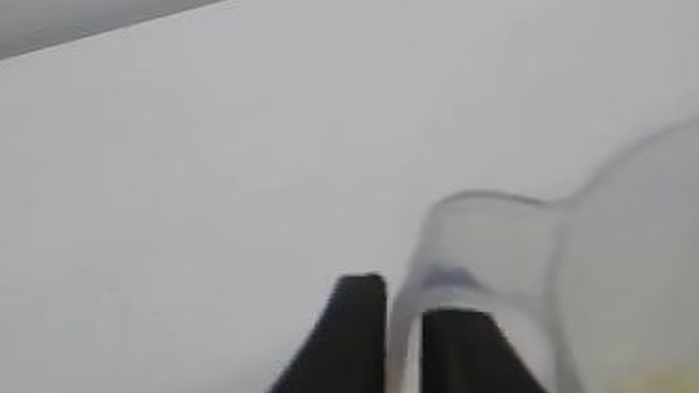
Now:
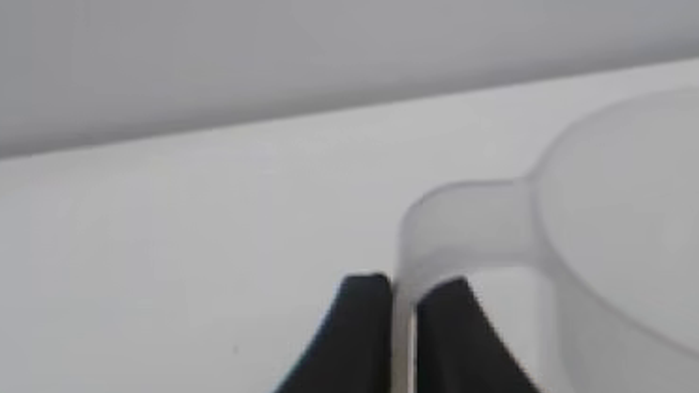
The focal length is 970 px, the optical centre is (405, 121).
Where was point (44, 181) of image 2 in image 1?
out of view
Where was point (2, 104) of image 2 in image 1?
out of view
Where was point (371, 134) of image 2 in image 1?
[126, 50]
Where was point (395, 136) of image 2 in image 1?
[156, 48]
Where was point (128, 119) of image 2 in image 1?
out of view
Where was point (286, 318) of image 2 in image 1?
[36, 271]
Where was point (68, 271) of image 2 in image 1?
out of view
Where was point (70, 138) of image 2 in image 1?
out of view
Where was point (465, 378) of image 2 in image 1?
on the gripper
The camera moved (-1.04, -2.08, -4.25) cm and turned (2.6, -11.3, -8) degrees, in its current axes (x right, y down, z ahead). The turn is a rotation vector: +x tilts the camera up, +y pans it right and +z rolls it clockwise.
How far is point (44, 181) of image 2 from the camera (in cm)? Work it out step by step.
In image 1: out of view, so can't triangulate
Estimated depth ~ 34.5 cm
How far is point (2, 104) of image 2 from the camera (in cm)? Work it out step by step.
In image 1: out of view, so can't triangulate
Estimated depth ~ 35.4 cm
